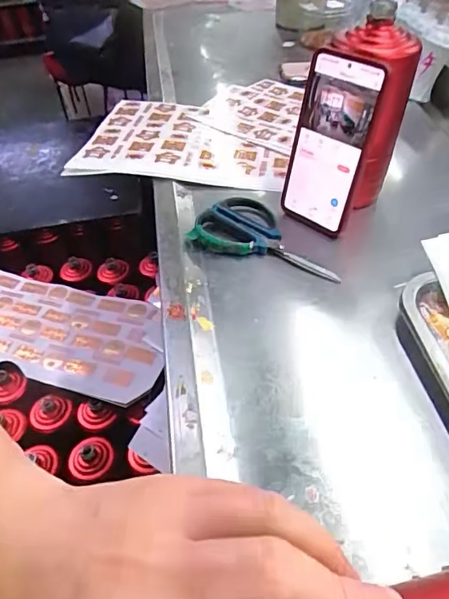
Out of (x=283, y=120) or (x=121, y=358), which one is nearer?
(x=283, y=120)

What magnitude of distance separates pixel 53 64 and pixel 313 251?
5.347ft

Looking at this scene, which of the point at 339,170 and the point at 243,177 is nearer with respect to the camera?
the point at 339,170

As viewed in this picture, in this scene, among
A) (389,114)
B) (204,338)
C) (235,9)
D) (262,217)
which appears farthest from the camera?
(235,9)

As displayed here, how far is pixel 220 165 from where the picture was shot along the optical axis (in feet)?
2.022

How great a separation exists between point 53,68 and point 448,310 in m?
1.747

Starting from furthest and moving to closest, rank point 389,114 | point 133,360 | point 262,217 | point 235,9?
point 235,9 → point 133,360 → point 262,217 → point 389,114

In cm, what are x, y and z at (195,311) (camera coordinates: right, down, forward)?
(-2.6, 1.1, 43.3)

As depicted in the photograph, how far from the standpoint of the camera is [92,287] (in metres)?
1.097

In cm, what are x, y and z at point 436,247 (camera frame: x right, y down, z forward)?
(20.3, -4.9, 45.9)

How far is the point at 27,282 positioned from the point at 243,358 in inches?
32.23

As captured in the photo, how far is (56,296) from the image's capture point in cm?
102.6

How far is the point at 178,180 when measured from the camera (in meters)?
0.592

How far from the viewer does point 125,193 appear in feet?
4.118

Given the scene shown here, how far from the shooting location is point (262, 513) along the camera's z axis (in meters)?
0.177

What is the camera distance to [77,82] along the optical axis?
1.680 metres

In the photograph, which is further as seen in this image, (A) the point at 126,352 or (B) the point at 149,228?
(B) the point at 149,228

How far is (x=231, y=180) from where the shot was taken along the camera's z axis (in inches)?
23.48

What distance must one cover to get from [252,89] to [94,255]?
2.288 ft

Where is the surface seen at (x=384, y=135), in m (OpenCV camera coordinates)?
(0.162, -0.166, 0.485)

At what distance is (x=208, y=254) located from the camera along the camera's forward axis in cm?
49.6

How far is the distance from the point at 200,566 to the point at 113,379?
2.418 feet

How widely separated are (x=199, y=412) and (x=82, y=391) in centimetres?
55.6
